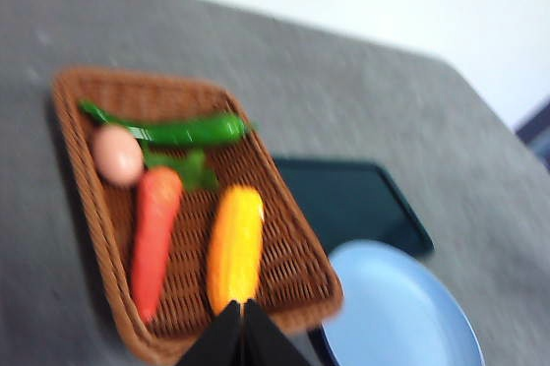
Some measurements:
- how far from the brown wicker basket at x=299, y=262 are the gripper tips right now
- 29.3 centimetres
- how far from the green pepper at x=178, y=130 are the gripper tips right now
- 35.4 centimetres
- how far from the pinkish round fruit at x=117, y=154 are the gripper tips right now
- 30.1 centimetres
- how far from the orange-red carrot at x=153, y=235 are the gripper tips right now
- 25.3 centimetres
- how far from the orange-yellow corn at x=235, y=248 are the gripper tips right now
- 25.5 centimetres
